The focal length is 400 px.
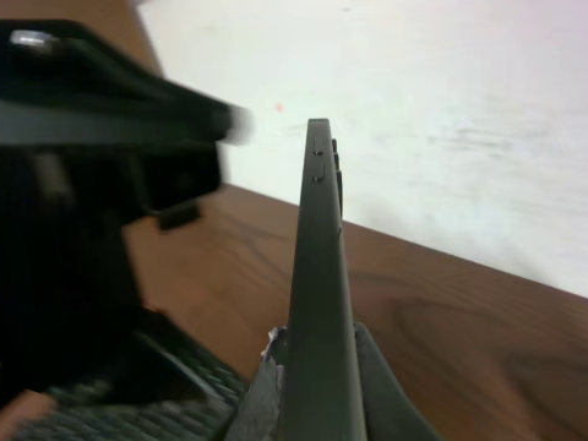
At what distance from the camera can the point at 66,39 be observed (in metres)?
0.10

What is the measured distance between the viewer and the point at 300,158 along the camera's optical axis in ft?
1.97

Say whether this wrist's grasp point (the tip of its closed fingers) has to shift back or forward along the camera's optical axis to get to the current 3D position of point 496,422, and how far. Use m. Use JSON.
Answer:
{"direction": "forward", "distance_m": 0.189}

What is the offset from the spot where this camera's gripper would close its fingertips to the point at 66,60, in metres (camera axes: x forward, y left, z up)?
(0.010, 0.063, 0.076)

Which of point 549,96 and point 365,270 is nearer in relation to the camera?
point 549,96

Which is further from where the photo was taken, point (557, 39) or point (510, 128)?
point (510, 128)

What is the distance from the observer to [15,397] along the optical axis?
0.14 m

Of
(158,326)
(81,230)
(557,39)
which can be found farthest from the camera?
(557,39)

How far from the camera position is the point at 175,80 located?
79.7 centimetres

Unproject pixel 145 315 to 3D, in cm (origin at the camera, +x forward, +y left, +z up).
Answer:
(17.0, 6.2, -4.0)

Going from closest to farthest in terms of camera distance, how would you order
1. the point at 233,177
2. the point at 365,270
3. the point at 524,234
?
1. the point at 524,234
2. the point at 365,270
3. the point at 233,177

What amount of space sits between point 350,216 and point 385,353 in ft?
0.81

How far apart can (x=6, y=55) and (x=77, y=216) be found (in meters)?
0.06

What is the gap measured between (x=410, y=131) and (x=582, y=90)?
0.16 meters

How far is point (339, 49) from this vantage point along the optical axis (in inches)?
17.32

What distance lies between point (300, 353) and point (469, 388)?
303mm

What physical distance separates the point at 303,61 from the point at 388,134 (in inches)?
5.78

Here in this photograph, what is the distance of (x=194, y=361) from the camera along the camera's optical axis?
151 millimetres

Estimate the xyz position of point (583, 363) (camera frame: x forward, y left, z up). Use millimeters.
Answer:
(301, -230, -113)

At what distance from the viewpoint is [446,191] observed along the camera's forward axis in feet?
1.39

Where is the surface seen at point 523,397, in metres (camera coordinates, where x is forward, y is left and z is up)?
(0.293, -0.176, -0.135)

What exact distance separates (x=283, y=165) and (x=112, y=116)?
580mm

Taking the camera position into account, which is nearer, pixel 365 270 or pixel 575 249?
pixel 575 249

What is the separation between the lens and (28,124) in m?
0.07

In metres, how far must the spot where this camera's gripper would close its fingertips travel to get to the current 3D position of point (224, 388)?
0.06

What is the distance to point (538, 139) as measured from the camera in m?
0.32

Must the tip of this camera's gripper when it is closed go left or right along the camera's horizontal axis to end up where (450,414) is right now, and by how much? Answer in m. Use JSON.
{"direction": "right", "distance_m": 0.116}
